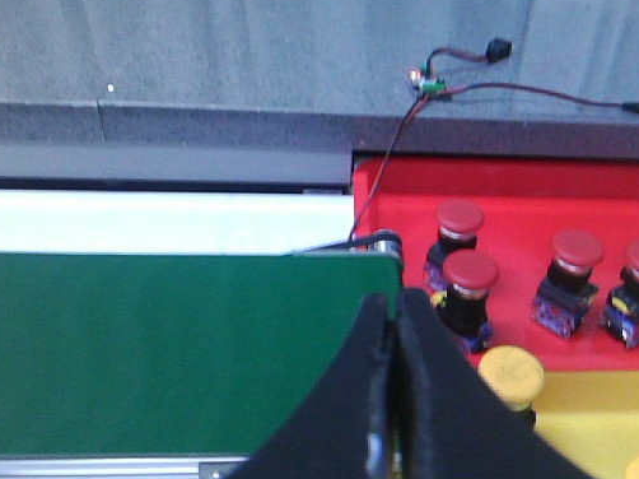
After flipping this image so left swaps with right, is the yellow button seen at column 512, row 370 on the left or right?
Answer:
left
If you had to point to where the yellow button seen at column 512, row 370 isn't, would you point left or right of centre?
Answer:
left
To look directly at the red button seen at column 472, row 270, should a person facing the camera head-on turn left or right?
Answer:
left
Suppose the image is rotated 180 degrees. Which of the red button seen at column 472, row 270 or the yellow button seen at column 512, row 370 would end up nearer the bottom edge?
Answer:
the red button
